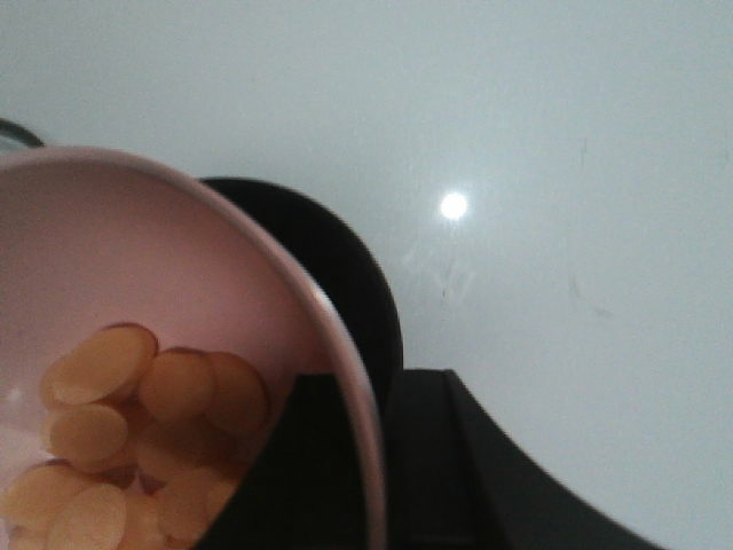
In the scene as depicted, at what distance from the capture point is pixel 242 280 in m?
0.138

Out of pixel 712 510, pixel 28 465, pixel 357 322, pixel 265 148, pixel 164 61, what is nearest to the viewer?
pixel 28 465

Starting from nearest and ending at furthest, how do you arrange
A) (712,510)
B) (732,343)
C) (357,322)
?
(357,322) → (712,510) → (732,343)

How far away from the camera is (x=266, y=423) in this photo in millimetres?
145

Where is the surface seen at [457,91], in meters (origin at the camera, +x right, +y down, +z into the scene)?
(0.065, -0.118, 0.391)

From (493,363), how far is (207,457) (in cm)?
20.7

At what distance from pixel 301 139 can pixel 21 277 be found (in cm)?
26.5

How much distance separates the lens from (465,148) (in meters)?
0.373

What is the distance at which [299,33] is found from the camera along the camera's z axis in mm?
415

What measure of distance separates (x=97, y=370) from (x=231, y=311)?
0.125ft

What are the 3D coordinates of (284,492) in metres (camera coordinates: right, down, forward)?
(-0.011, 0.033, 0.082)

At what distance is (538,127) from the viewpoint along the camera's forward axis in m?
0.377

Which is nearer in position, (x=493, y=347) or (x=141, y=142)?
(x=493, y=347)

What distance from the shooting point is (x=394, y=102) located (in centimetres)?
39.0

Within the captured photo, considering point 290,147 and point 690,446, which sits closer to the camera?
point 690,446

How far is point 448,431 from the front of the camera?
0.318 ft

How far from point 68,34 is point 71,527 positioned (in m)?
0.401

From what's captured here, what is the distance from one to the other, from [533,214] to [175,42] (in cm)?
28.4

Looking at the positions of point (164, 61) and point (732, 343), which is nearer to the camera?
point (732, 343)

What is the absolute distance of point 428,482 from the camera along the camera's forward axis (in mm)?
87

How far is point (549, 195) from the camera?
1.173 ft

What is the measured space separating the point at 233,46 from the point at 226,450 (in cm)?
34.1

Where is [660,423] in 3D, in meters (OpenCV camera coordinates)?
(0.158, 0.086, 0.303)
